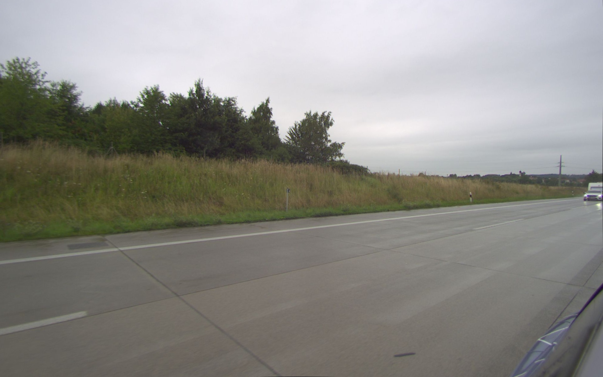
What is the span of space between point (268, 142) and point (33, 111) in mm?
26014

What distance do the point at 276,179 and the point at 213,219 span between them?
9716mm

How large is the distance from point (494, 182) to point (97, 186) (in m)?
52.1

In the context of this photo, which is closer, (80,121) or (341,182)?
(341,182)

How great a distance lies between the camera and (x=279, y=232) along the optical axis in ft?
32.3

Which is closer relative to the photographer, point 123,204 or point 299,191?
point 123,204

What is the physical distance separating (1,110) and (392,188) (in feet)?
114

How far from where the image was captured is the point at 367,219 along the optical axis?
13.8 metres

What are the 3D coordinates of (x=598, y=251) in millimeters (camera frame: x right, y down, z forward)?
(6915, 1480, 7168)

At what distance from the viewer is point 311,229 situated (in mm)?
10413

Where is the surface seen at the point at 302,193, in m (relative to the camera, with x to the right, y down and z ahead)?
(0.34, 0.56, 20.46)

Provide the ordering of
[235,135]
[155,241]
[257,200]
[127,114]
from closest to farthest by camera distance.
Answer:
[155,241] → [257,200] → [127,114] → [235,135]

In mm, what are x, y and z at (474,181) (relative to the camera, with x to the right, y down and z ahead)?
(24675, -417, 43473)

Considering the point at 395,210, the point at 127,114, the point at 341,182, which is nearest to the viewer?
the point at 395,210

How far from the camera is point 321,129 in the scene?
150ft

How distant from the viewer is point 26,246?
7366 mm

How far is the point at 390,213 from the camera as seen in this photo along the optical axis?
16915 mm

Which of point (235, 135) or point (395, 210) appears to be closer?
point (395, 210)

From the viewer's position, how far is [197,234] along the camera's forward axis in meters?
9.24

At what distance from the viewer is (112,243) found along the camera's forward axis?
7.86 meters

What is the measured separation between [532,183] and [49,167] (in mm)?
74959

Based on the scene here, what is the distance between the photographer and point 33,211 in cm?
1158

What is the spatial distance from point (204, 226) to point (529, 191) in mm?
56262
